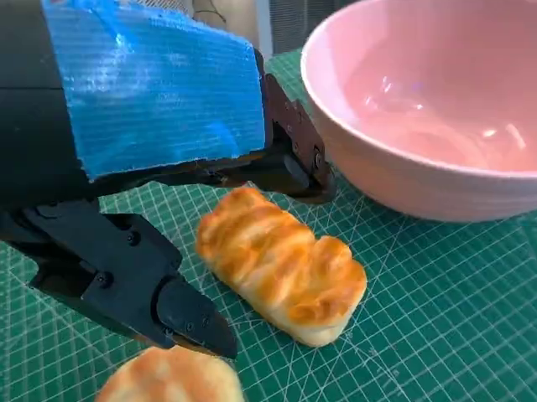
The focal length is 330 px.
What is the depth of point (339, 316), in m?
0.169
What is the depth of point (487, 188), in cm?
14.3
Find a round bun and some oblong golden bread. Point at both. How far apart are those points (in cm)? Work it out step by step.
Round bun: at (172, 379), depth ≈ 15.1 cm
Oblong golden bread: at (281, 262), depth ≈ 18.5 cm
Difference across the image ≈ 7.1 cm
Depth difference = 18.5 - 15.1 = 3.4 cm
Straight-line distance = √(difference across the image² + depth difference²) = √(7.1² + 3.4²) = 7.9 cm
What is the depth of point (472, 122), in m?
0.277
